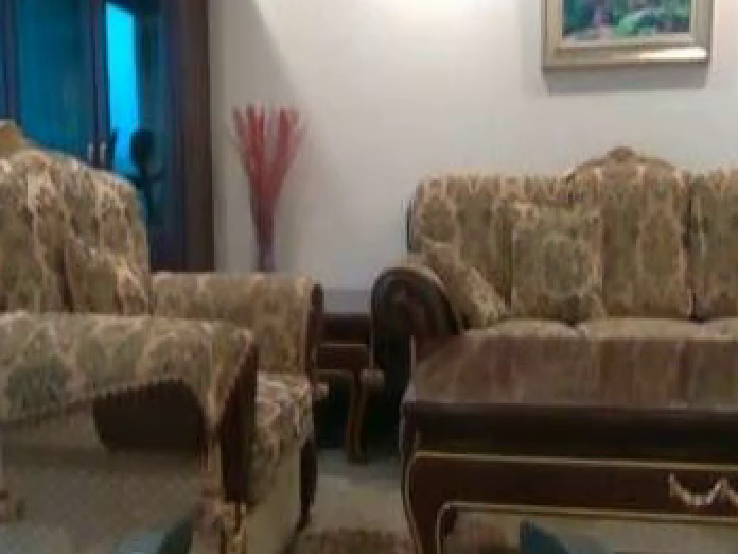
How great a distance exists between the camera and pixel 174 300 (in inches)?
94.69

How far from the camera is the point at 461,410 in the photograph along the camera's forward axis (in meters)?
1.653

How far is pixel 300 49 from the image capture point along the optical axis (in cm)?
373.6

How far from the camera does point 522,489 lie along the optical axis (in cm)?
166.0

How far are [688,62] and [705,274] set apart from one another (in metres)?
0.829

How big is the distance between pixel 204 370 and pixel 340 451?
1717mm

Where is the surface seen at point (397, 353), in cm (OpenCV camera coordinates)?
(11.1, 23.4, 285.7)

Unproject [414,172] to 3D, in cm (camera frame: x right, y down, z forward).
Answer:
(23.2, -41.6, 369.0)

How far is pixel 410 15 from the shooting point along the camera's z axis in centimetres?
365.0

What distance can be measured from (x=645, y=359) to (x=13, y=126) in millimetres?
1992

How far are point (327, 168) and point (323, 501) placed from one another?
1.583 metres

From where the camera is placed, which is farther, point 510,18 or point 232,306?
point 510,18

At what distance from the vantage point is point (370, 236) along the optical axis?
3.738m

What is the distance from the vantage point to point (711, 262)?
10.525 ft

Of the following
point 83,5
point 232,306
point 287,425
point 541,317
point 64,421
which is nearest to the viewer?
point 64,421

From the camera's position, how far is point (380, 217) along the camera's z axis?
372.4cm

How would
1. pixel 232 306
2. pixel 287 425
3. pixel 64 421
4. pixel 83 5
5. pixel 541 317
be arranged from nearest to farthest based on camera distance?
1. pixel 64 421
2. pixel 287 425
3. pixel 232 306
4. pixel 541 317
5. pixel 83 5

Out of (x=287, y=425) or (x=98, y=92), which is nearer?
(x=287, y=425)

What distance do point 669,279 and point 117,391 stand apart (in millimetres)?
2613

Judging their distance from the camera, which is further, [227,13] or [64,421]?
[227,13]

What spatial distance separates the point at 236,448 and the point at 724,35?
297.9cm

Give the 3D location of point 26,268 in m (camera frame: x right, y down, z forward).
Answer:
(-0.905, -0.019, 1.755)

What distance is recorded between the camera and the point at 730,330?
9.674 feet
